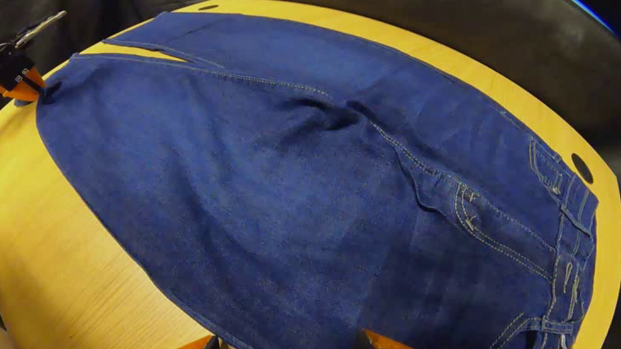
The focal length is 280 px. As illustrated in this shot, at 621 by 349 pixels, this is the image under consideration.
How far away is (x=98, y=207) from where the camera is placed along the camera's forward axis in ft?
0.561

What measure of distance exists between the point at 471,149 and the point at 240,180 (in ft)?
0.658

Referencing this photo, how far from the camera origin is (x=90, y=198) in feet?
0.577

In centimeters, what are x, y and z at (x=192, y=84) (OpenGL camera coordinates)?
(-12.0, 11.5, -25.6)

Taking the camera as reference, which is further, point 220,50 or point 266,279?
point 220,50

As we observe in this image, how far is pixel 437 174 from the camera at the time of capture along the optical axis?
0.190 m

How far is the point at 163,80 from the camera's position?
26.7cm

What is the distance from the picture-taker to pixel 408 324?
13.0cm

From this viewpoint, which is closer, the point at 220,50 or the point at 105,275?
the point at 105,275

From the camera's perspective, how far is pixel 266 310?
0.134m

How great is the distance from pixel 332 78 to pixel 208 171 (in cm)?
16.7

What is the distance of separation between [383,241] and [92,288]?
213 millimetres

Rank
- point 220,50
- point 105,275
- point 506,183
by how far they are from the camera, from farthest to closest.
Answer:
point 220,50 > point 506,183 > point 105,275

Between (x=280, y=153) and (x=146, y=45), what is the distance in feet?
1.258

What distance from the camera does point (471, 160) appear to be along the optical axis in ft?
0.677

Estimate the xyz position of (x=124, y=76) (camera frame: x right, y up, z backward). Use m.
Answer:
(-0.241, 0.168, -0.284)

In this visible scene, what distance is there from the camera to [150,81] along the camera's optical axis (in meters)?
0.268

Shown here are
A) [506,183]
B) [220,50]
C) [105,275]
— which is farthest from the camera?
[220,50]

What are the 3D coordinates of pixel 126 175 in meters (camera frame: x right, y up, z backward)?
(-0.149, 0.006, -0.187)

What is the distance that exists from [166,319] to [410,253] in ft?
0.539

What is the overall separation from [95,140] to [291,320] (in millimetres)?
264

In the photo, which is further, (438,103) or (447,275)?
(438,103)

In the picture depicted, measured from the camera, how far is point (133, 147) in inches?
8.05
